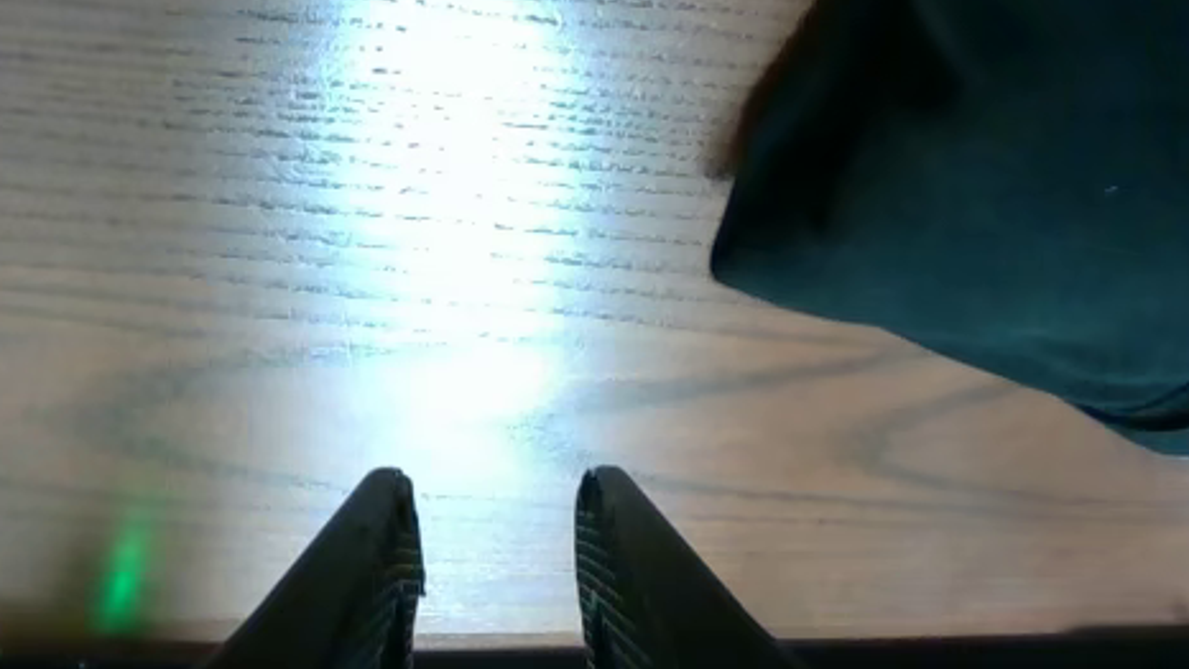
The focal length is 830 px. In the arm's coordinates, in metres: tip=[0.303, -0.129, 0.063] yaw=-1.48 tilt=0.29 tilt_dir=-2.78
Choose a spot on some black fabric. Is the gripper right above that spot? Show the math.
Black fabric: at (1021, 190)
Where the gripper would land: (464, 127)
Offset right in the picture ≈ 0.097 m
Offset up in the picture ≈ -0.004 m
Picture right, in the arm's axes = (cos(yaw), sin(yaw)) = (cos(-1.48), sin(-1.48)) = (0.091, -0.996)
Picture up, in the arm's axes = (-sin(yaw), cos(yaw)) = (0.996, 0.091)
Move = offset right × picture right + offset up × picture up = 0.097 × (0.091, -0.996) + (-0.004) × (0.996, 0.091) = (0.005, -0.097) m
New position = tip + move = (0.303, -0.129) + (0.005, -0.097) = (0.308, -0.226) m
Length of the move = √(0.005² + (-0.097)²) = 0.097 m
Lined up (within 0.02 m)? 0.097 ≥ 0.02, so no
